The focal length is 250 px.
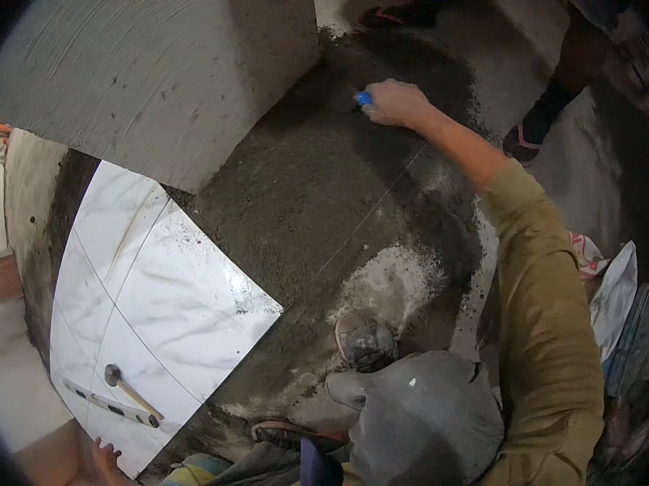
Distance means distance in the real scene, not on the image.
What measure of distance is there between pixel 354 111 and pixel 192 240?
0.487 meters

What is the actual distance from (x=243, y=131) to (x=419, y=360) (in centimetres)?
57.6

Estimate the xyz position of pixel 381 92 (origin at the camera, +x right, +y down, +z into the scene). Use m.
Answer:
(0.096, -0.256, 0.362)

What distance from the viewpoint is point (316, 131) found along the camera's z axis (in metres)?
0.535

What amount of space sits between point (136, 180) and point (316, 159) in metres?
0.508

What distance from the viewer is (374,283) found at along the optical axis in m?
0.527

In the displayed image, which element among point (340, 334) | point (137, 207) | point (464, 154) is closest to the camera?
point (464, 154)

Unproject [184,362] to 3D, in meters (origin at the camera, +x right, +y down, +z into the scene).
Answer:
(-0.375, 0.319, 0.538)

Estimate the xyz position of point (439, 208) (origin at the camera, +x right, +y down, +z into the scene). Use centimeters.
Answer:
(25.6, -7.6, 51.5)

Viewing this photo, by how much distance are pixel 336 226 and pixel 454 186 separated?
0.292 meters

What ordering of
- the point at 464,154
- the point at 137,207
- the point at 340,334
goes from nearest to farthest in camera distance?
the point at 464,154 → the point at 340,334 → the point at 137,207

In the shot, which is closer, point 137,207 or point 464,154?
point 464,154

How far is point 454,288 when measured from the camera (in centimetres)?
51.6

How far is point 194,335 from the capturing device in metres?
0.537

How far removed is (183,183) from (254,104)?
0.235 metres

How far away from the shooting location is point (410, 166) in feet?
1.709

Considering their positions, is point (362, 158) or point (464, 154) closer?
point (464, 154)

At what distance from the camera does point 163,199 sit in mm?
549

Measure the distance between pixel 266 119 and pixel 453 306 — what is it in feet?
2.069

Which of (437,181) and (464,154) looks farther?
(437,181)

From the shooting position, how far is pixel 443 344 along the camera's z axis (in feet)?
1.698

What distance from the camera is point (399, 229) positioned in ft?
1.710

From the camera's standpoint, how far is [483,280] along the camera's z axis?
0.515 meters
